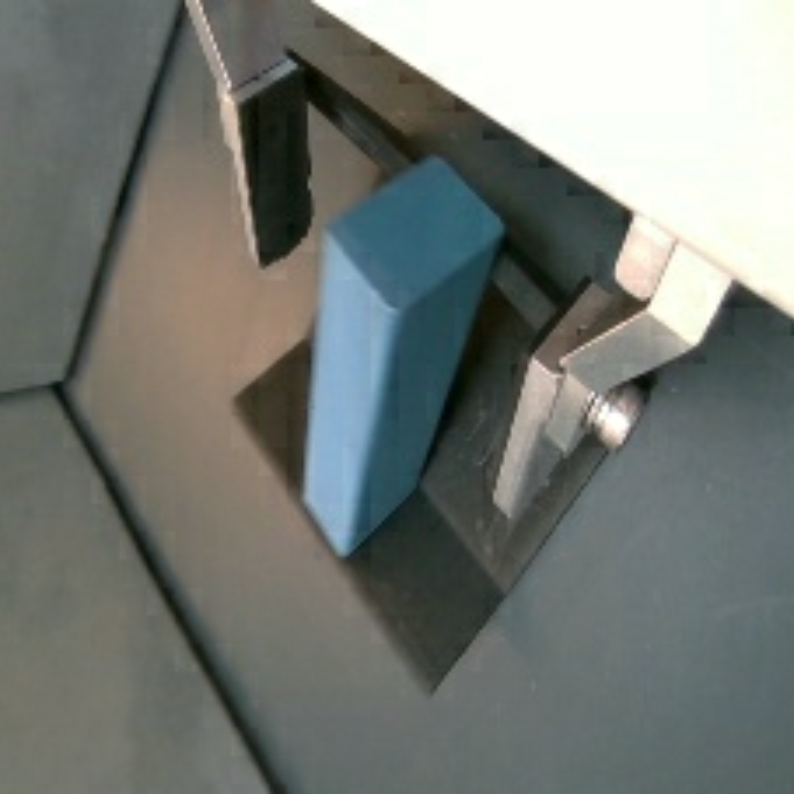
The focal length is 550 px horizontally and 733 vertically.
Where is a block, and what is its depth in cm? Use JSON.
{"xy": [403, 271], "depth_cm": 12.5}
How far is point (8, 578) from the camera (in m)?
0.315
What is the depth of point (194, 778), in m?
0.278
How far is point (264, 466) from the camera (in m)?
0.273
